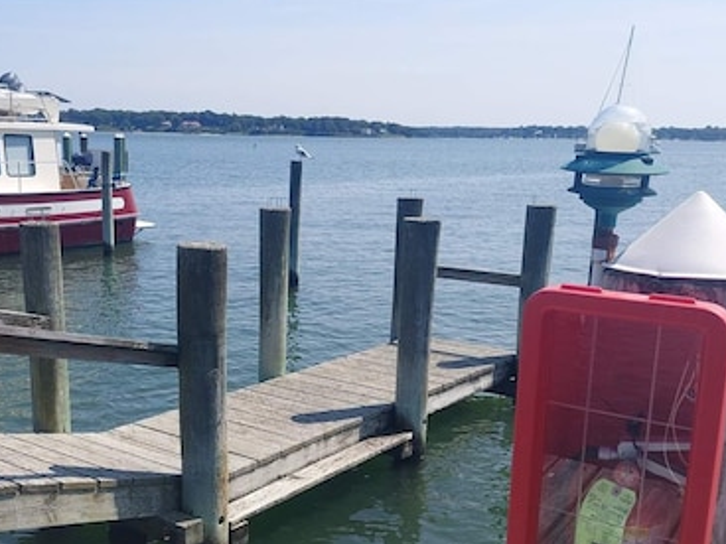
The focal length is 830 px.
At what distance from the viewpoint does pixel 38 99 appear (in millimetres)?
21911

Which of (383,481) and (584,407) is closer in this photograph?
(584,407)

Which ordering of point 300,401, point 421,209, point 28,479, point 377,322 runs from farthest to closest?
point 377,322 → point 421,209 → point 300,401 → point 28,479

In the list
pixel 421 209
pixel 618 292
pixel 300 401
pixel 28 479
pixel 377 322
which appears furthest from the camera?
pixel 377 322

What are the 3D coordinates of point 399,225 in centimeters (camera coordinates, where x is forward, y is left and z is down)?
(1032, -42, -55)

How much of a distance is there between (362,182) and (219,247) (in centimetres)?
5255

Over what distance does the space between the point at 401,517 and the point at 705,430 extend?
20.0 ft

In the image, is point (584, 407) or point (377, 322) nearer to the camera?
point (584, 407)

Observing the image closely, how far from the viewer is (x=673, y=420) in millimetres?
1767

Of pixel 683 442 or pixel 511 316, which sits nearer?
pixel 683 442

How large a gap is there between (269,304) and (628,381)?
23.2ft

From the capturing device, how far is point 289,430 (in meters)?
6.99

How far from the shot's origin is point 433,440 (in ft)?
30.1

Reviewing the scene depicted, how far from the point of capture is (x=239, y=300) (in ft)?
57.3

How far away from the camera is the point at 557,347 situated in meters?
1.84

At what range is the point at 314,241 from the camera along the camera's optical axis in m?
27.3

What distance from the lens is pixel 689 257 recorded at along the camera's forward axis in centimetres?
178

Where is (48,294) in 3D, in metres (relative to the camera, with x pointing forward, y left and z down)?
(5.78, 2.25, 0.16)

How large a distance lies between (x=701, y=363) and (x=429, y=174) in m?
70.2

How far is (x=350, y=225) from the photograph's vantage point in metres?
31.9

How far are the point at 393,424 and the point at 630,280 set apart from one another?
6406 mm

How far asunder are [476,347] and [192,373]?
5.69 meters

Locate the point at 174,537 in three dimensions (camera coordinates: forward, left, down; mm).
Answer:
(5459, 1282, 1811)
